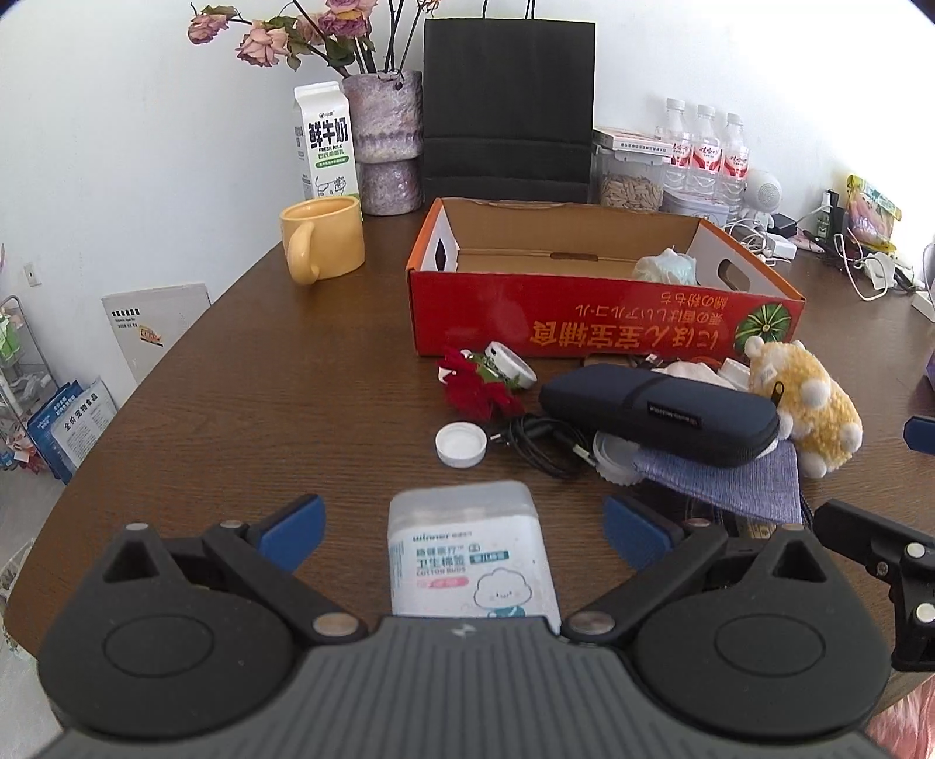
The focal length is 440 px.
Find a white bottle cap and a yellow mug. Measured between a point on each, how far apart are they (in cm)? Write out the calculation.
White bottle cap: at (459, 444), depth ≈ 25.5 cm
Yellow mug: at (322, 230), depth ≈ 43.0 cm
Gap across the image ≈ 25.3 cm
Depth gap = 43.0 - 25.5 = 17.5 cm
Total distance = √(gap across the image² + depth gap²) = √(25.3² + 17.5²) = 30.8 cm
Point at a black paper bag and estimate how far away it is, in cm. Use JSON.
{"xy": [508, 88], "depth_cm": 52.5}
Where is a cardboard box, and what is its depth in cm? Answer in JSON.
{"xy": [533, 278], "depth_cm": 28.6}
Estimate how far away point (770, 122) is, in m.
0.558
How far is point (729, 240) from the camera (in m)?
0.399
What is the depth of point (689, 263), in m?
0.366
